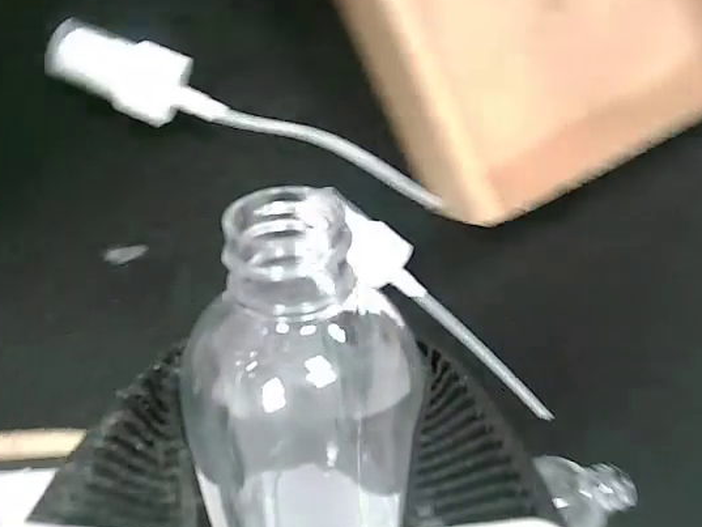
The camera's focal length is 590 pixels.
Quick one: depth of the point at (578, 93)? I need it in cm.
25.0 cm
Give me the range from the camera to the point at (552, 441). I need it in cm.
28.1 cm
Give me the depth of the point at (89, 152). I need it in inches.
8.6 in
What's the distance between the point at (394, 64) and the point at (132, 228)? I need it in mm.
115 mm
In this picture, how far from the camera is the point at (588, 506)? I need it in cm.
28.0 cm
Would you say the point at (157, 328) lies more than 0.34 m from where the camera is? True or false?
false
